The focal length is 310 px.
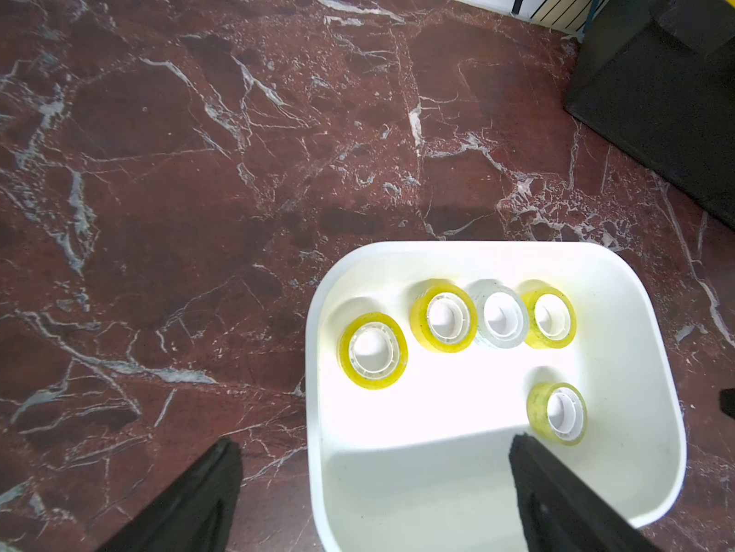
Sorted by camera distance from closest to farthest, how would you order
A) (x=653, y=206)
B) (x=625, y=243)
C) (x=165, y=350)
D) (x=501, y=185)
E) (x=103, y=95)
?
1. (x=165, y=350)
2. (x=103, y=95)
3. (x=501, y=185)
4. (x=625, y=243)
5. (x=653, y=206)

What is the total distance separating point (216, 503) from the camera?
0.08 meters

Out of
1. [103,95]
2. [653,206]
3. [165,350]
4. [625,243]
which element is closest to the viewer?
[165,350]

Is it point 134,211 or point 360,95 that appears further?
point 360,95

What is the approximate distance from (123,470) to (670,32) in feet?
1.59

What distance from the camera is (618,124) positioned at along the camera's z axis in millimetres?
322

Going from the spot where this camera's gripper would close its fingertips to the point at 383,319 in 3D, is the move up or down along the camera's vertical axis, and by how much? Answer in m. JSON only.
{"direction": "up", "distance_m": 0.021}

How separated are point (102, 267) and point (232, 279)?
0.08m

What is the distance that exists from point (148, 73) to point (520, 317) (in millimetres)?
338

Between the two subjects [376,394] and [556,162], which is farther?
[556,162]

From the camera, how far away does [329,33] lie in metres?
0.29

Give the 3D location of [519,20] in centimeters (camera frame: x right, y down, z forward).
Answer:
(18.0, -28.2, 35.9)

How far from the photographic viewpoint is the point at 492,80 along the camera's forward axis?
325 millimetres

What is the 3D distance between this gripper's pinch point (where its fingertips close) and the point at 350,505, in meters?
0.14

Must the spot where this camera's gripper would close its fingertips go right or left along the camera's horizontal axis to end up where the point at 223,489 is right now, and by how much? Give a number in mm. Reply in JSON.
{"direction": "left", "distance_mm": 42}

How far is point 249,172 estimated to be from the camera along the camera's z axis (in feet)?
0.79

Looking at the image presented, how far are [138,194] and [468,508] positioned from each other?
307 mm

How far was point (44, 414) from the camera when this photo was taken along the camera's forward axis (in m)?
0.18

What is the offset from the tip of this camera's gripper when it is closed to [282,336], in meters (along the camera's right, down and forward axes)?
(-0.062, -0.011, 0.124)

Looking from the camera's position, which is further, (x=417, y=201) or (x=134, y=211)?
(x=417, y=201)

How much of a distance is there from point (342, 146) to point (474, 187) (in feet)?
0.41

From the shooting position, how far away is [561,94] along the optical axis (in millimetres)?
346

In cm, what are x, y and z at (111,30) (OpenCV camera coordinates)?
(-19.5, -17.5, 24.0)

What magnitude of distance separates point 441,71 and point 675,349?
0.35 metres

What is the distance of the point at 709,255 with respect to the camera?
0.35m

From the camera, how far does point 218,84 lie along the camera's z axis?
250 mm

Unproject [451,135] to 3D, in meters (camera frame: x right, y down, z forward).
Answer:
(0.081, -0.126, 0.295)
